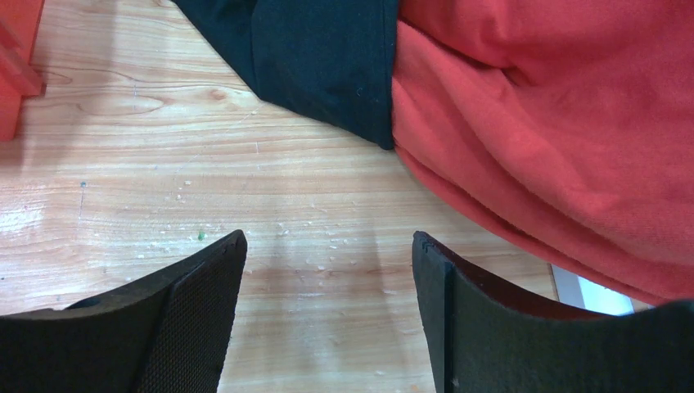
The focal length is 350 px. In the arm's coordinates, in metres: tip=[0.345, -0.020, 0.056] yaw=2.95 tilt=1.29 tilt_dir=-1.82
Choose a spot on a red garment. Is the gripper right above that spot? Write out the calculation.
Red garment: pixel (556, 123)
Where the gripper would land: (316, 264)
Offset right in the image ≈ 0.133 m
Offset up in the image ≈ 0.078 m
Image right, in the arm's axes = (cos(yaw), sin(yaw)) = (cos(2.95), sin(2.95)) = (-0.982, 0.190)
Image up, in the arm's axes = (-sin(yaw), cos(yaw)) = (-0.190, -0.982)
Move = offset right × image right + offset up × image up = 0.133 × (-0.982, 0.190) + 0.078 × (-0.190, -0.982) = (-0.145, -0.051) m
Target = tip + move = (0.345, -0.020) + (-0.145, -0.051) = (0.200, -0.071) m
Length of the move = √((-0.145)² + (-0.051)²) = 0.154 m
Lined up (within 0.02 m)? 0.154 ≥ 0.02, so no
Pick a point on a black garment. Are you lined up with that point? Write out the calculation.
Black garment: pixel (319, 56)
Where the gripper would land: (316, 264)
Offset right in the image ≈ -0.008 m
Offset up in the image ≈ 0.096 m
Image right, in the arm's axes = (cos(yaw), sin(yaw)) = (cos(2.95), sin(2.95)) = (-0.982, 0.190)
Image up, in the arm's axes = (-sin(yaw), cos(yaw)) = (-0.190, -0.982)
Move = offset right × image right + offset up × image up = -0.008 × (-0.982, 0.190) + 0.096 × (-0.190, -0.982) = (-0.010, -0.096) m
Target = tip + move = (0.345, -0.020) + (-0.010, -0.096) = (0.335, -0.116) m
Length of the move = √((-0.010)² + (-0.096)²) = 0.097 m
Lined up (within 0.02 m)? 0.097 ≥ 0.02, so no
